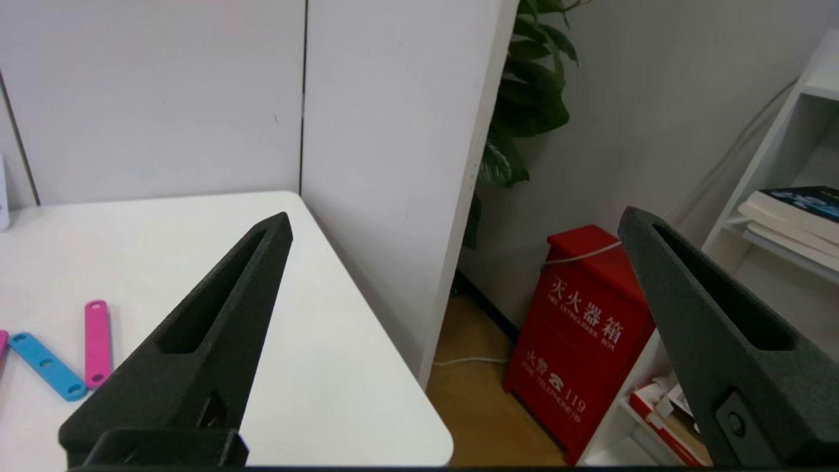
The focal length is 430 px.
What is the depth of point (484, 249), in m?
1.654
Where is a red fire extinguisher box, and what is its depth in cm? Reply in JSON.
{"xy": [584, 327], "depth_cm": 108.4}
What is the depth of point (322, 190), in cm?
78.6
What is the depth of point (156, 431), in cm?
6.2
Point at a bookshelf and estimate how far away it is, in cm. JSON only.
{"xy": [762, 166], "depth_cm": 73.8}
